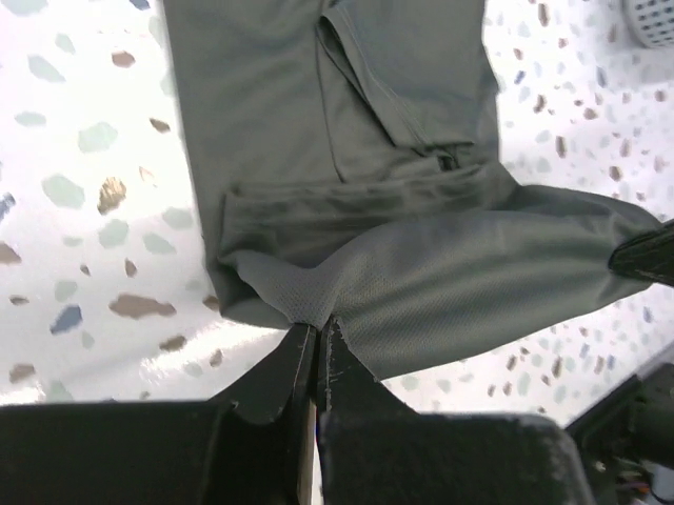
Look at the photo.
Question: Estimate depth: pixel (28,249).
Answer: 0.189 metres

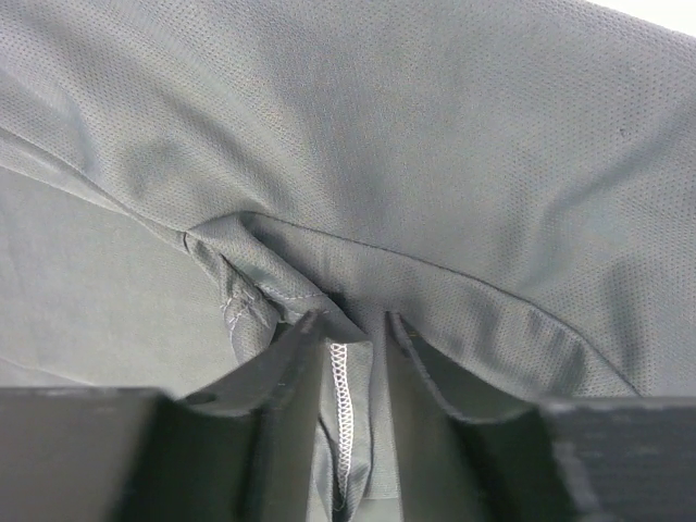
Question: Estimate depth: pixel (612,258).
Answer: 0.144 metres

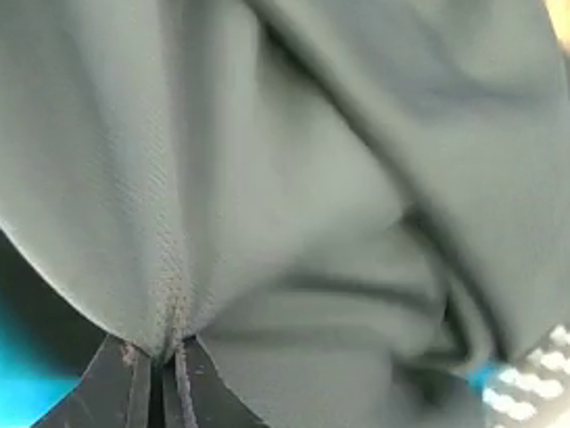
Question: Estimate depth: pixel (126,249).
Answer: 0.145 metres

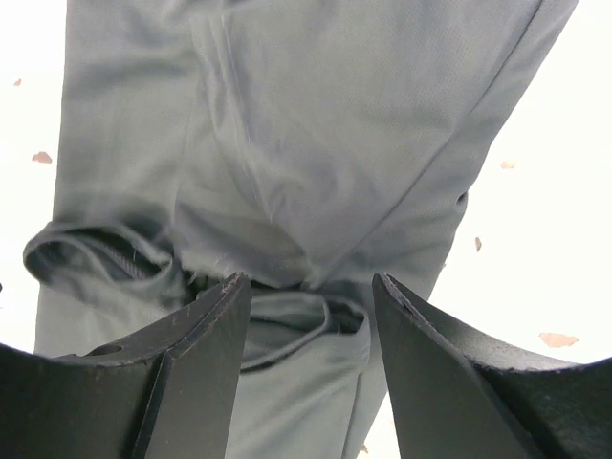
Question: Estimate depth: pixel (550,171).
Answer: 0.172 metres

